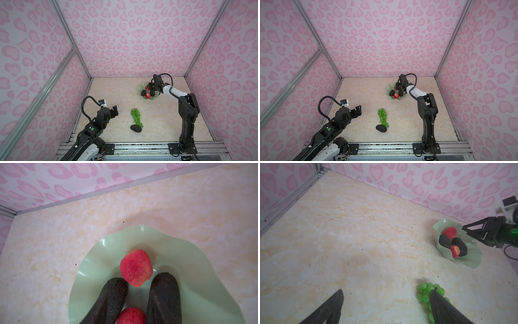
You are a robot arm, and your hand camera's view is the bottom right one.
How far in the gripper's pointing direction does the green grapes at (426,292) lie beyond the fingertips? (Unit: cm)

11.4 centimetres.

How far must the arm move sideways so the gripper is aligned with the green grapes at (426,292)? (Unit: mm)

121 millimetres right.

